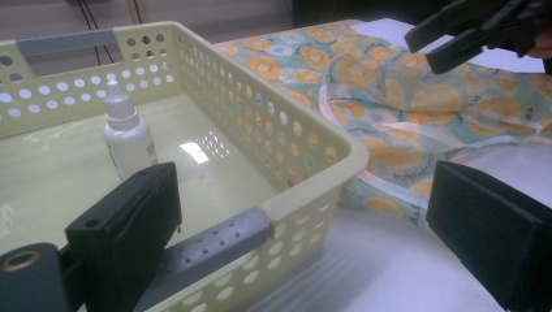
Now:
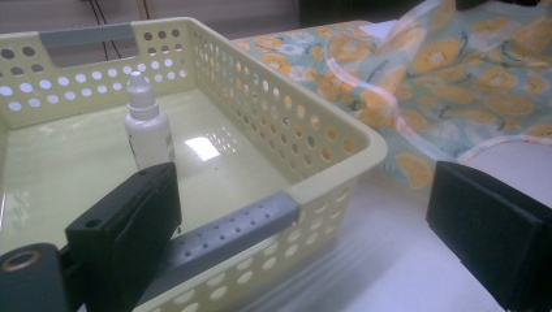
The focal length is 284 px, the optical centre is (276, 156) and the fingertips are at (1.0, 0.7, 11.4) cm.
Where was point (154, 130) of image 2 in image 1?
[134, 140]
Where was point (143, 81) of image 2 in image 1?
[123, 89]
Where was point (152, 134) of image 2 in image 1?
[132, 144]
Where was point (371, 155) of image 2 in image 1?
[352, 164]
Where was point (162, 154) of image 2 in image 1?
[143, 163]
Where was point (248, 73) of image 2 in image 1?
[231, 78]
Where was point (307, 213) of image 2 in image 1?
[288, 226]
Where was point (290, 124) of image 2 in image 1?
[274, 130]
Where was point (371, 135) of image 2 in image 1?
[352, 143]
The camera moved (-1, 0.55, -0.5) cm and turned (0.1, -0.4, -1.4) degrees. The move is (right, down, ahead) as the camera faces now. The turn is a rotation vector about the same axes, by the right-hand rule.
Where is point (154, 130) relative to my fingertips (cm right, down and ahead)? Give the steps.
In image 1: (134, 140)
Lens distortion: small
With the camera's turn undone = (134, 140) rotated by (-0.1, 0.4, 1.4) degrees = (137, 137)
Parallax in x = 137 − 154 = -17 px
Pixels from centre = 137 − 276 = -139 px
Depth = (focal length × move right − pixels from centre × move ahead) ÷ parallax = (284 × (-1) − (-139) × (-0.5)) ÷ (-17) = (-284 − 69.5) ÷ (-17) = -353.5 ÷ (-17) = 20.8 cm
Right of the camera = (x − centre x) × depth ÷ focal length = (154 − 276) × 20.8 ÷ 284 = -8.9 cm
Down from the camera = (y − centre y) × depth ÷ focal length = (130 − 156) × 20.8 ÷ 284 = -1.9 cm
Offset = (right, down, depth) − fingertips = (-8.9, -1.9, 20.8) − (1.0, 0.7, 11.4) = (-9.9, -2.6, 9.4) cm
Would closing now pinch that exact spot? no
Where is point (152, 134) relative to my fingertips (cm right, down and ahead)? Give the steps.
In image 1: (132, 144)
Lens distortion: small
With the camera's turn undone = (132, 144) rotated by (-0.1, 0.4, 1.4) degrees = (135, 141)
Parallax in x = 135 − 152 = -17 px
Pixels from centre = 135 − 276 = -141 px
Depth = (focal length × move right − pixels from centre × move ahead) ÷ parallax = (284 × (-1) − (-141) × (-0.5)) ÷ (-17) = (-284 − 70.5) ÷ (-17) = -354.5 ÷ (-17) = 20.9 cm
Right of the camera = (x − centre x) × depth ÷ focal length = (152 − 276) × 20.9 ÷ 284 = -9.1 cm
Down from the camera = (y − centre y) × depth ÷ focal length = (134 − 156) × 20.9 ÷ 284 = -1.6 cm
Offset = (right, down, depth) − fingertips = (-9.1, -1.6, 20.9) − (1.0, 0.7, 11.4) = (-10.1, -2.3, 9.5) cm
Would closing now pinch that exact spot? no
